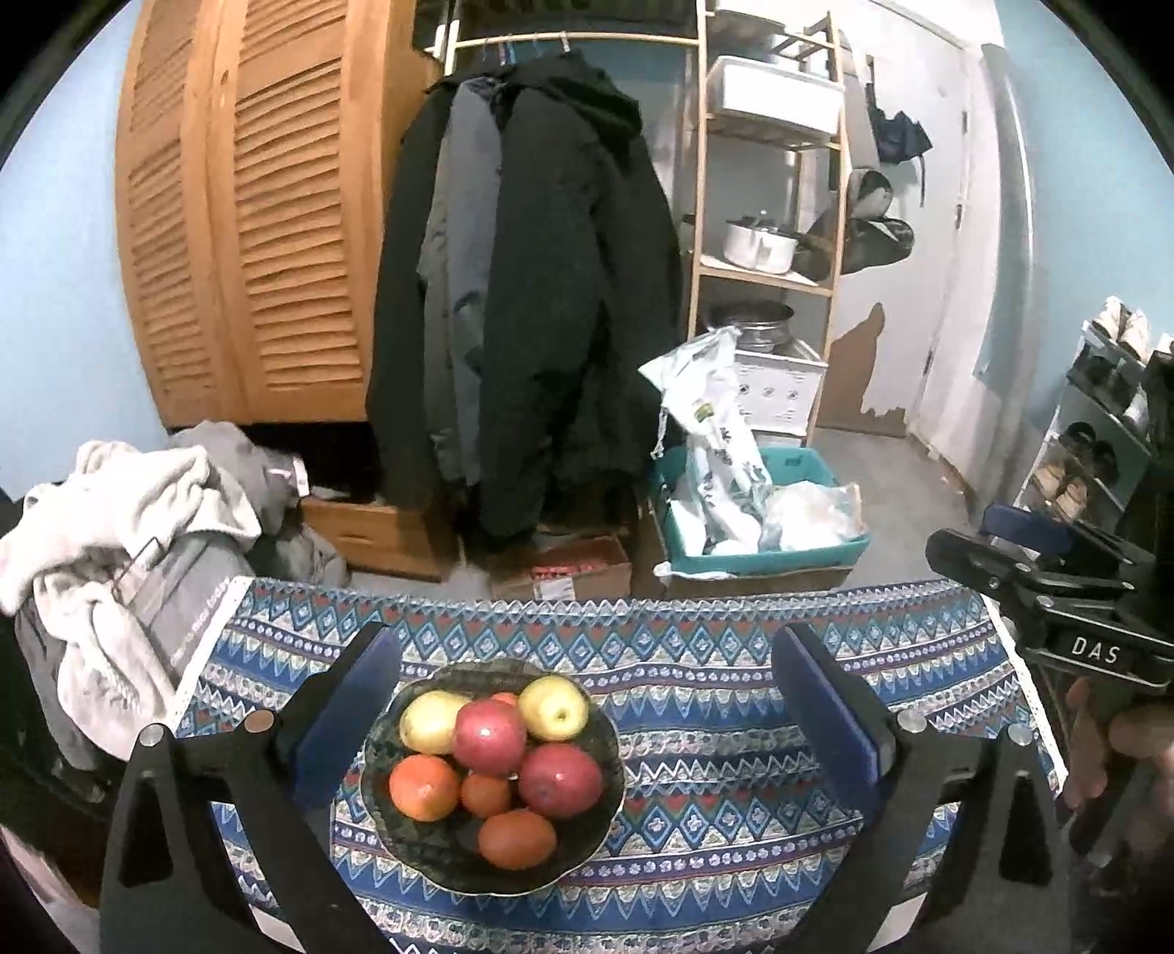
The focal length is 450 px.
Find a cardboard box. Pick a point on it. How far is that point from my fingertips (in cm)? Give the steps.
Where the fingertips would meet: pixel (583, 612), depth ~ 13.1 cm
Cardboard box: pixel (527, 574), depth ~ 91.1 cm
Ahead = object depth - fingertip depth = 91.1 - 13.1 = 78.0 cm
Right of the fingertips ~ -11.5 cm
Down from the fingertips ~ 13.0 cm
Total distance = sqrt(ahead**2 + right**2 + down**2) = sqrt(78.0**2 + (-11.5)**2 + 13.0**2) = 79.9 cm
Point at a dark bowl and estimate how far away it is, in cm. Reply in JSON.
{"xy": [442, 849], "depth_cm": 29.8}
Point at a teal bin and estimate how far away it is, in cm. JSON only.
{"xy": [789, 465], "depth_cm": 84.0}
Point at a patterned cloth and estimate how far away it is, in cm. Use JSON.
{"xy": [727, 836], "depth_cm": 29.6}
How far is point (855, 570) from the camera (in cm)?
107.5
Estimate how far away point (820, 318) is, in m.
1.02
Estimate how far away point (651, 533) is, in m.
0.76
